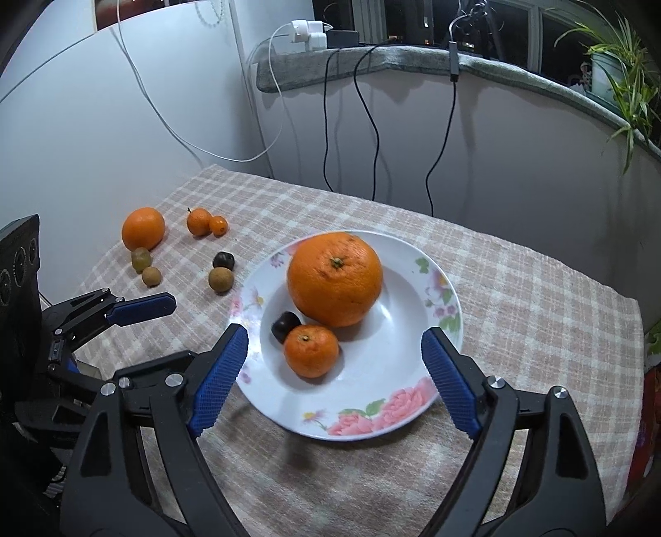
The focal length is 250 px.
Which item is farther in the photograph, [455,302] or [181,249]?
[181,249]

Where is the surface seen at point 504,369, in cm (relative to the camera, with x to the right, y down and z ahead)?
(14.0, 8.8, 15.9)

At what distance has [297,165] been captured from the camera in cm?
58.9

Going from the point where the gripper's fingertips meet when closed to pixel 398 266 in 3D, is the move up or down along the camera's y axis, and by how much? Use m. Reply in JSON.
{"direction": "up", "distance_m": 0.032}

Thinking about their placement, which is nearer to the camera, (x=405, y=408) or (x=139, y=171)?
(x=405, y=408)

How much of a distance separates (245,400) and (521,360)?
23.0 cm

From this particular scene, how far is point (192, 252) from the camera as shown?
29.7cm

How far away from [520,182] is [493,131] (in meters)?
0.099

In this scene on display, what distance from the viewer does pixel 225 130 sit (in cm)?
48.7

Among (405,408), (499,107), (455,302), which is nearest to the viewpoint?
(405,408)

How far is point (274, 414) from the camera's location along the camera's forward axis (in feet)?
0.440

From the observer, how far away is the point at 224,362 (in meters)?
0.086

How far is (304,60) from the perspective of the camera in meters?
0.369

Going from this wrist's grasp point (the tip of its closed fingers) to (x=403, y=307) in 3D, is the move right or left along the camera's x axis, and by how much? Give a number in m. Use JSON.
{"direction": "right", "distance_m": 0.057}

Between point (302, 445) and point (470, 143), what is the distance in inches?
17.81

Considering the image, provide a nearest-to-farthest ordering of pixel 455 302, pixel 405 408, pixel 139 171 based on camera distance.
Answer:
1. pixel 405 408
2. pixel 455 302
3. pixel 139 171

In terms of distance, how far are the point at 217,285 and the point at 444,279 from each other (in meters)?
0.210

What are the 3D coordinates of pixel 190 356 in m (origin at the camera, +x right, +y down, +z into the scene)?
(-0.079, 0.052, 0.118)

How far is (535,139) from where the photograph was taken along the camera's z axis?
264mm

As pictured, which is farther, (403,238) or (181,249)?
(181,249)

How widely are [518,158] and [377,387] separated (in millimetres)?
396

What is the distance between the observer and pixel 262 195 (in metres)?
0.358

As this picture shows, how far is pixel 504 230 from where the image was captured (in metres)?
0.407

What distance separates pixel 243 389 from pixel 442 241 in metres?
0.238

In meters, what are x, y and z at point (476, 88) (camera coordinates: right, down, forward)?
(0.214, -0.259, 0.269)

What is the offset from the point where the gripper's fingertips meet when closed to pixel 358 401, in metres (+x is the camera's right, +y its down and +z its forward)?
(0.016, 0.056, 0.021)

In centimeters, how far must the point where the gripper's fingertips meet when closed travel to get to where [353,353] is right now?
6.9
